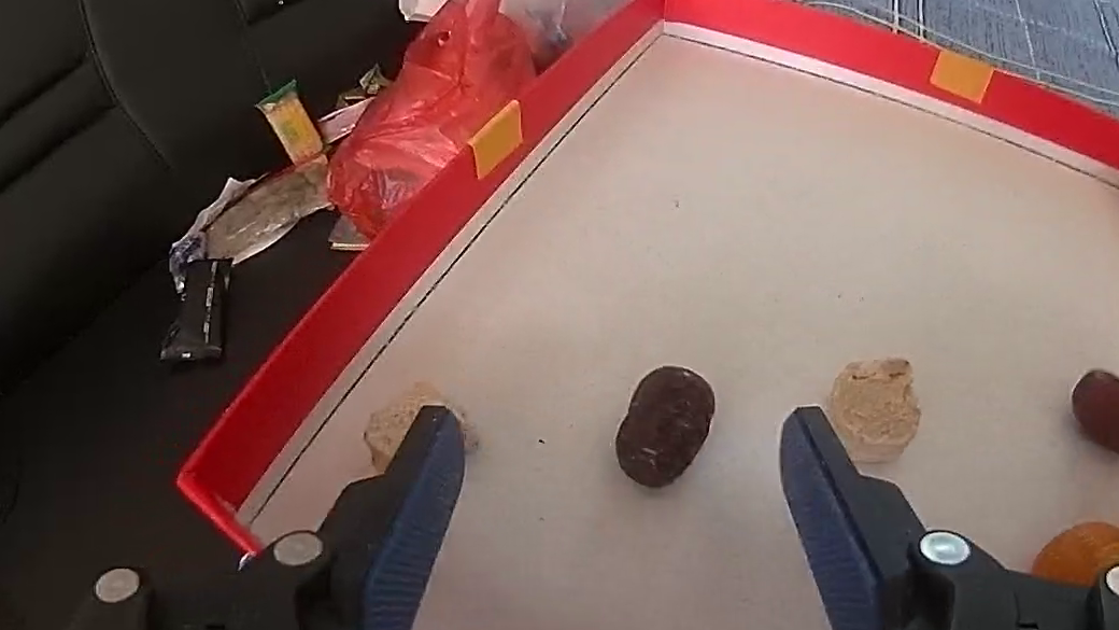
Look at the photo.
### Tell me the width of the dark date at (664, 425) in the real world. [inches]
about 0.7 in

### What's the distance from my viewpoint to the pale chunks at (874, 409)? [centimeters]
about 13.7 cm

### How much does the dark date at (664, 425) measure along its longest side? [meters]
about 0.026 m

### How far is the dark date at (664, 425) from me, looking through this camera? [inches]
about 5.2 in

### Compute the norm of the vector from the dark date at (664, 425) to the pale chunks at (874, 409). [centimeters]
about 4.7 cm

